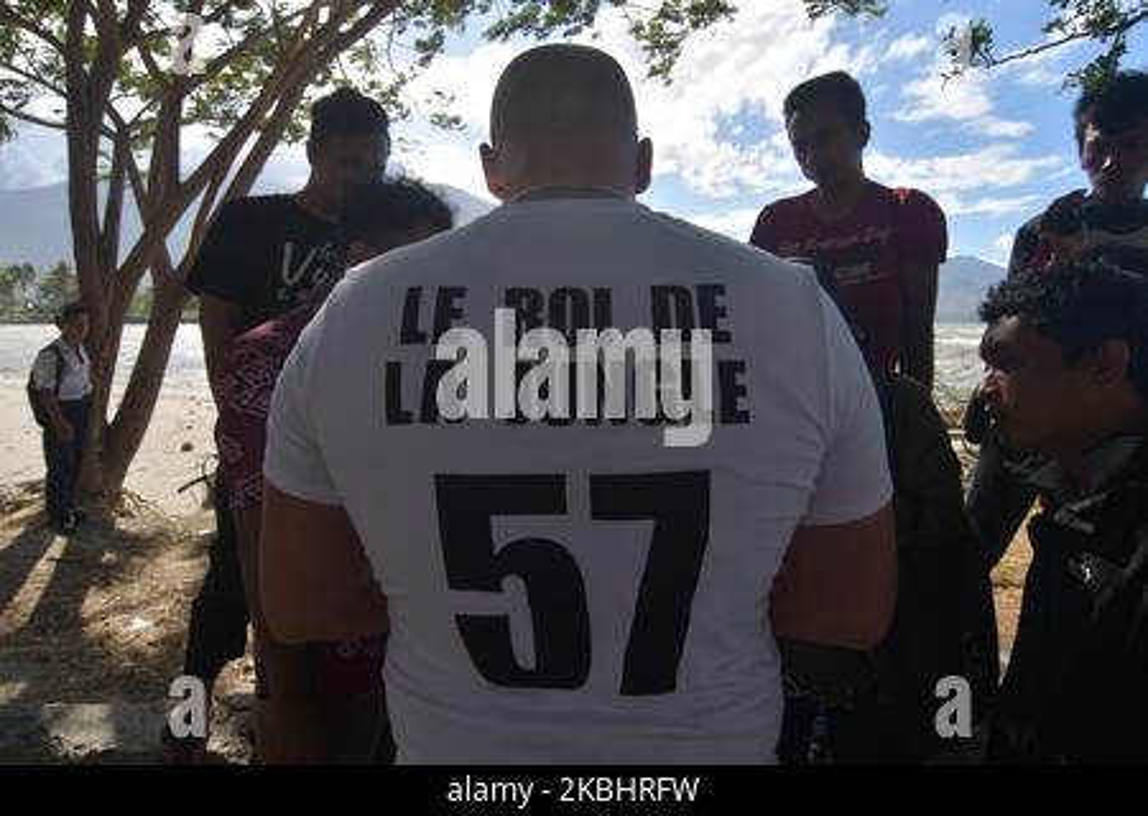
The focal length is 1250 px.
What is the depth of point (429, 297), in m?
1.683
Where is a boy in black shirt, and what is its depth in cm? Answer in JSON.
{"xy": [258, 291], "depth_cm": 282.9}
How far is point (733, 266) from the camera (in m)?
1.686
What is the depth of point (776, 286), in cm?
168.7
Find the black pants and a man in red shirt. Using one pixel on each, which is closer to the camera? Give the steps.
Black pants: pixel (218, 605), depth ~ 274.0 cm
Man in red shirt: pixel (320, 671), depth ~ 222.3 cm
Comparison: 222.3 < 274.0
Closer to the camera: man in red shirt
